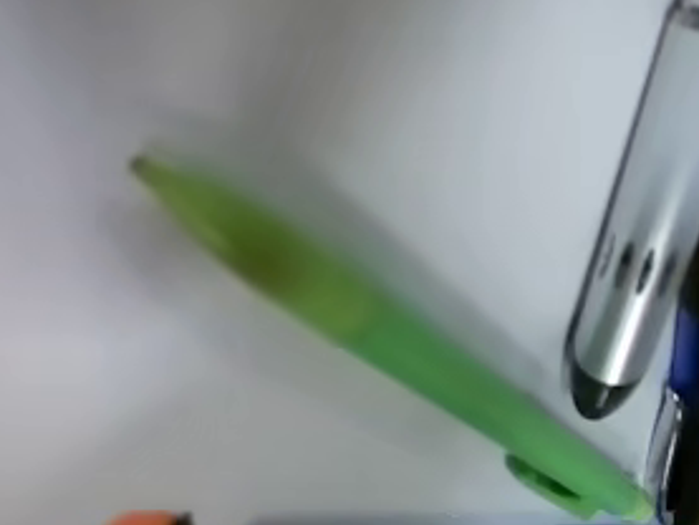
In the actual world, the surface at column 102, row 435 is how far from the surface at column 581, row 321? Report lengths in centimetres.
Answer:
approx. 7.4 centimetres
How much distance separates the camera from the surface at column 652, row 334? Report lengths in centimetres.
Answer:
approx. 12.6 centimetres
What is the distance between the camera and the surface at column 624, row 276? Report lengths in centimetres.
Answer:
approx. 12.1 centimetres
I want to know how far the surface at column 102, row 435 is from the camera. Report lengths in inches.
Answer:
approx. 3.2 inches
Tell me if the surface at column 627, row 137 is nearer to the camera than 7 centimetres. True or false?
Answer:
false
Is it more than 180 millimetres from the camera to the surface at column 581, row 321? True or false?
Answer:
false
